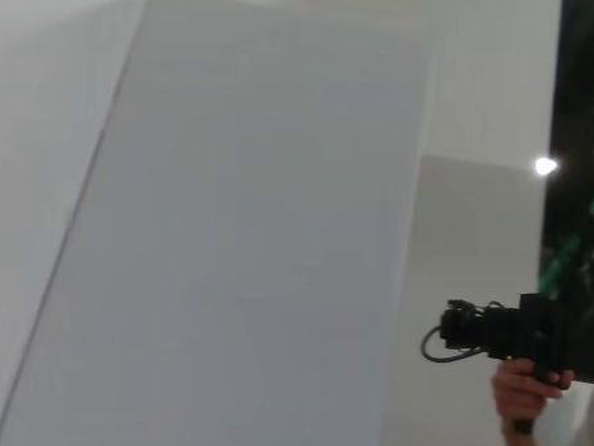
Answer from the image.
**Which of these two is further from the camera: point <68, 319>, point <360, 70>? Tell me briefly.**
Farther: point <360, 70>

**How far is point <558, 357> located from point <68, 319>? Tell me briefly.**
Around 0.601 metres, point to point.

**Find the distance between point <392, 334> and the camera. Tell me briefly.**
0.900 metres.

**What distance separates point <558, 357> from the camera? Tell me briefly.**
About 1.023 metres from the camera.

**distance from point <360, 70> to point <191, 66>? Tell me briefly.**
The distance is about 0.218 metres.

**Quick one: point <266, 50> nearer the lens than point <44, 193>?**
no

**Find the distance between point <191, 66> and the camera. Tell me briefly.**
I'd say 1.038 metres.

